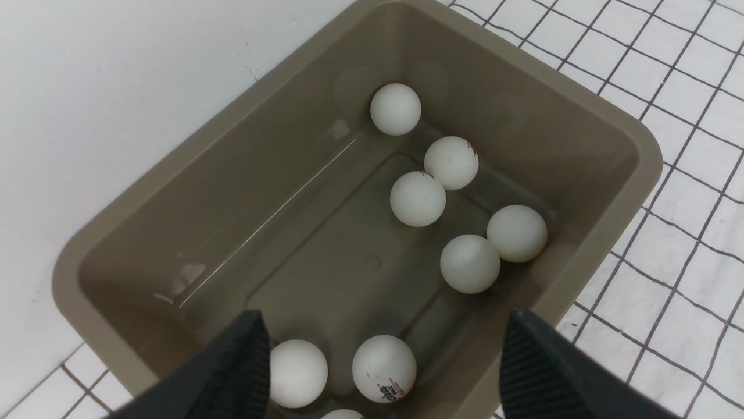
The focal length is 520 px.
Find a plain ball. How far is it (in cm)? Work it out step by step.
Pixel: (518, 228)
Edge pixels: (501, 208), (535, 256)
Apparent span = √((535 − 501)² + (256 − 208)²) = 59 px
Physical span ≈ 4.1 cm
Distance from the camera = focal length × physical span / apparent span = 520 × 4.1 / 59 = 36.1 cm
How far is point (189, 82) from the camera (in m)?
0.30
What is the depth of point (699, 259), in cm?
38.9
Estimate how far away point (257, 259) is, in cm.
39.3
